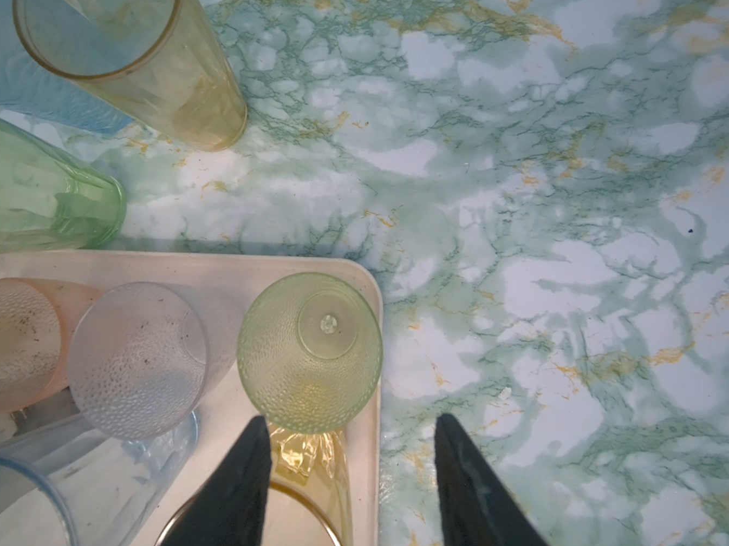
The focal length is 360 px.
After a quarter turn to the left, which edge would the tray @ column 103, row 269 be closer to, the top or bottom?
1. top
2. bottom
2
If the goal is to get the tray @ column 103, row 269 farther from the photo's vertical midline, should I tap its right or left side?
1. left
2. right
2
